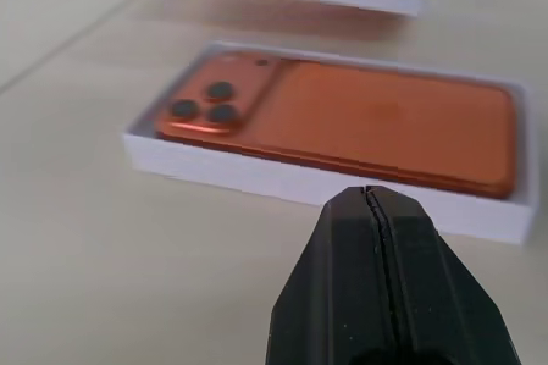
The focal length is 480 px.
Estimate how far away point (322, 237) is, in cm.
7.4
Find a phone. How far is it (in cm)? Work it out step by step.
Location: (383, 123)
Endpoints: (177, 91), (516, 144)
Span in pixels = √((516 - 177)² + (144 - 91)²) = 343 px
True span ≈ 15.7 cm
Distance from the camera = focal length · true span / span in pixels = 480 · 15.7 / 343 = 22.0 cm
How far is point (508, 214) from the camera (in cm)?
18.0
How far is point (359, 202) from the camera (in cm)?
8.3
